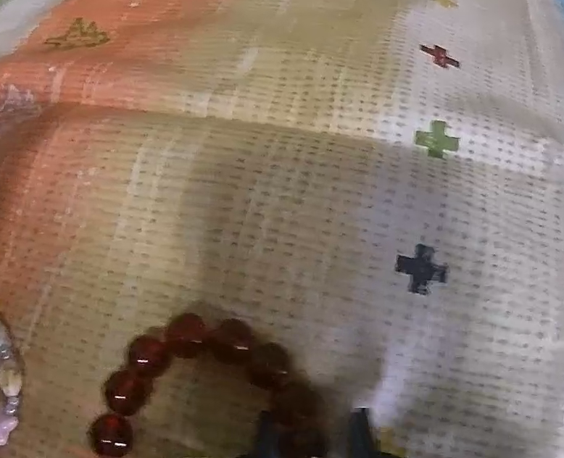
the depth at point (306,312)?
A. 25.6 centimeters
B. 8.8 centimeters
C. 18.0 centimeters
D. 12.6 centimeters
D. 12.6 centimeters
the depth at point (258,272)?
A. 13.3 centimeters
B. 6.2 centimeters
A. 13.3 centimeters
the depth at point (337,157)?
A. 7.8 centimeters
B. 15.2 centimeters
B. 15.2 centimeters
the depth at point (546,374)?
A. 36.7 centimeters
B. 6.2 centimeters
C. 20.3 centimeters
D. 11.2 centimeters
D. 11.2 centimeters
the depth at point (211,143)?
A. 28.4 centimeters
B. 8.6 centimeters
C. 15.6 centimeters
C. 15.6 centimeters
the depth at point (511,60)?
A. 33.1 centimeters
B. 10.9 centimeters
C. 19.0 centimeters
C. 19.0 centimeters
